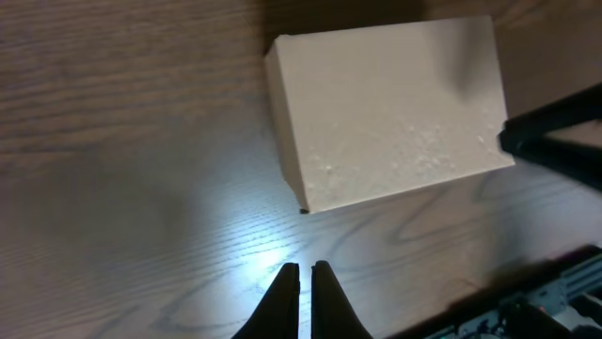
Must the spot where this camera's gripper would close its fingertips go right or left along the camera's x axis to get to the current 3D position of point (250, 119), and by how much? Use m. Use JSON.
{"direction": "left", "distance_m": 0.057}

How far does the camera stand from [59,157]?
297 mm

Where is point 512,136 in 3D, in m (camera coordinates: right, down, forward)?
(0.138, -0.022, 0.199)

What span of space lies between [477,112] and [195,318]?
1.265 ft

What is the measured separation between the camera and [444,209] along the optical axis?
0.424 meters

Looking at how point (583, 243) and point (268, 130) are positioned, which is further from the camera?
point (583, 243)

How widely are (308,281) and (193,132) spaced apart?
0.232 m

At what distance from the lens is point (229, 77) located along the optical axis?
0.320 metres

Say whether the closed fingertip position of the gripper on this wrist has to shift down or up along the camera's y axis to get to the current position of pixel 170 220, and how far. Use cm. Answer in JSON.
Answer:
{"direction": "down", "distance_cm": 2.2}

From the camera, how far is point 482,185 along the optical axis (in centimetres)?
43.1

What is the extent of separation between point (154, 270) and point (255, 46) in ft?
0.887

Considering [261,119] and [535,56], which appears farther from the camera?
[535,56]

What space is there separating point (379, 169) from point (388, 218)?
159 millimetres

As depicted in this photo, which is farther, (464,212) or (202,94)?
(464,212)

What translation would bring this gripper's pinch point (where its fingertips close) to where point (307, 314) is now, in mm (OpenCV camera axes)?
(6, 157, 310)

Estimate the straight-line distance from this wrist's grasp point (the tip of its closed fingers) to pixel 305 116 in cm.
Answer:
16.5

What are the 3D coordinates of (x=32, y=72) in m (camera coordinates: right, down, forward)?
(-0.248, -0.090, 0.277)

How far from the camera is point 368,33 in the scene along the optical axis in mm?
247

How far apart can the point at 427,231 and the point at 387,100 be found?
0.789ft

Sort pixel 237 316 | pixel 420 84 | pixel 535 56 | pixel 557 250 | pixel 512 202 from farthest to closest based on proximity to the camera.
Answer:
pixel 557 250 > pixel 512 202 > pixel 535 56 > pixel 237 316 > pixel 420 84

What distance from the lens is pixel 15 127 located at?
28.3cm

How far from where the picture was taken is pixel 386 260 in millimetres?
418

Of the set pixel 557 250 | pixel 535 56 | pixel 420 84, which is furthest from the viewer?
pixel 557 250

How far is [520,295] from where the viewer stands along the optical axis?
0.463 meters

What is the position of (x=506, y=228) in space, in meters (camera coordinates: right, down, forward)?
(0.309, 0.088, 0.461)

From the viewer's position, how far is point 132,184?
1.044 feet

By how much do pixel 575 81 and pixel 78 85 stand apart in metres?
0.622
